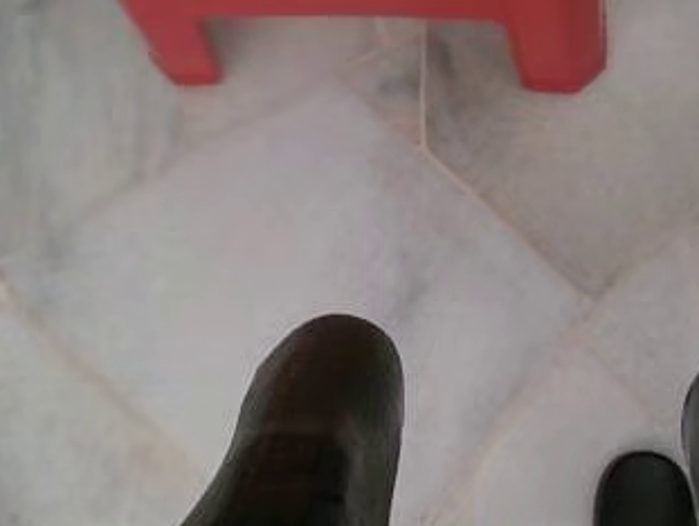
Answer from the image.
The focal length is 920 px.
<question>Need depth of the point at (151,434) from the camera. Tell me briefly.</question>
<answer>The range from the camera to the point at (151,434) is 70 cm.</answer>
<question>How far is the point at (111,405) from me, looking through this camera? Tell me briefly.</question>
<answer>Looking through the camera, the point at (111,405) is about 71 cm away.</answer>
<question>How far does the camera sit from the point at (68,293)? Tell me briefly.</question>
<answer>The estimated depth of the point at (68,293) from the camera is 73 cm.</answer>
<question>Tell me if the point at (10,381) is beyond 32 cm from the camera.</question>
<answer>Yes</answer>
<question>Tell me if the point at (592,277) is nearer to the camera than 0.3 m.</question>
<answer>No</answer>
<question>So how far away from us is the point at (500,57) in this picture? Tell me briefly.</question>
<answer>The estimated depth of the point at (500,57) from the camera is 69 cm.</answer>
